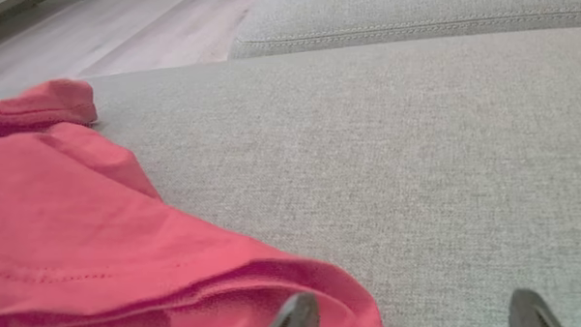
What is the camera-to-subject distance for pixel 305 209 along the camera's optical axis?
18.6 cm

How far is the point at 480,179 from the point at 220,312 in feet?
0.349

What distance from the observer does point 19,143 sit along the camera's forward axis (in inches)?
7.73

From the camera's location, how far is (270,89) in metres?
0.299

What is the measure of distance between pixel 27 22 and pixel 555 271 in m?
3.094

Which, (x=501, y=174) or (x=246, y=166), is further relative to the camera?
(x=246, y=166)

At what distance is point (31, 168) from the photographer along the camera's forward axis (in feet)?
0.614

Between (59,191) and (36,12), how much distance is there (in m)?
3.222

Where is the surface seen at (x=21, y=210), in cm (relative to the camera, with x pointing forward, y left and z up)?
(17.4, 8.4, -1.6)

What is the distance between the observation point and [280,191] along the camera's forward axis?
200mm

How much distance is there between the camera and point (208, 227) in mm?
161

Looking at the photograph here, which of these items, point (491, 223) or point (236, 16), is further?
point (236, 16)

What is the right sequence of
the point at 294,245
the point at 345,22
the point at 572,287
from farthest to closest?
the point at 345,22 > the point at 294,245 > the point at 572,287

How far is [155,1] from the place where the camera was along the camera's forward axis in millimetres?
2639

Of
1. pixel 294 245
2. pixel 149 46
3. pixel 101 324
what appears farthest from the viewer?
pixel 149 46

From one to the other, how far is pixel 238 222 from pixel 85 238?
0.050 metres

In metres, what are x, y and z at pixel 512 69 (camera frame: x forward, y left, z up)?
(0.259, -0.121, 0.054)

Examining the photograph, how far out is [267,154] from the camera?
22.7cm

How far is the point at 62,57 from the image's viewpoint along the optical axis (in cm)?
211.8

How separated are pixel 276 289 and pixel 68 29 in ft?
8.648

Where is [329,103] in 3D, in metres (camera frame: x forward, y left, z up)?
(0.263, -0.021, 0.031)

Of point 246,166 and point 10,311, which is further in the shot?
point 246,166

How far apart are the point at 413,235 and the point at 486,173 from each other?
0.145 ft
